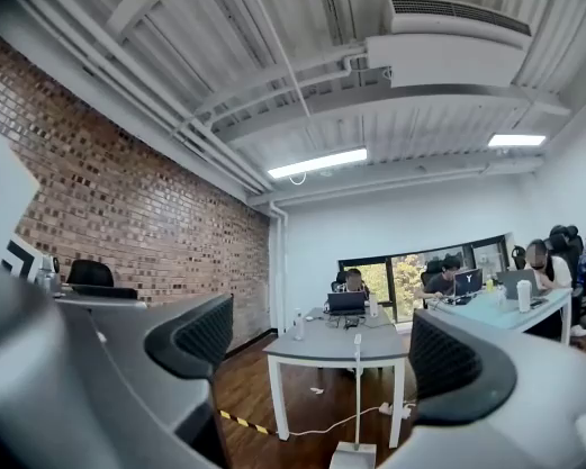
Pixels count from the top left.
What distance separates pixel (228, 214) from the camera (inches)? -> 93.4
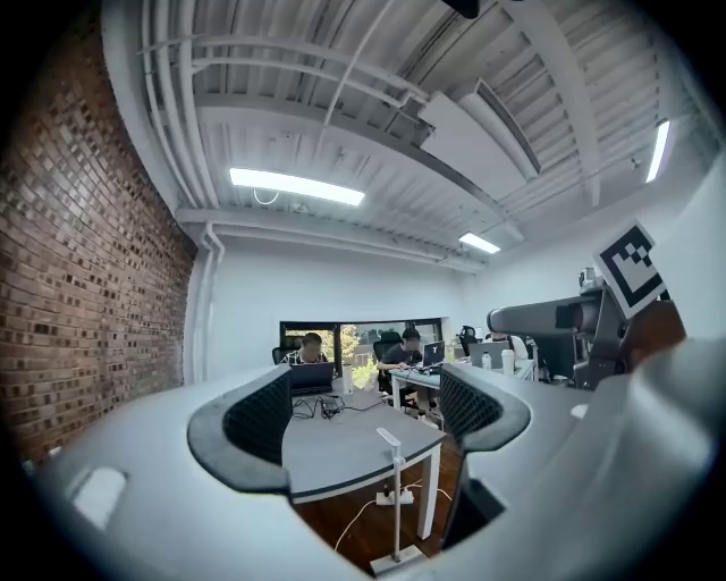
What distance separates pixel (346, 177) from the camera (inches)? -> 70.0
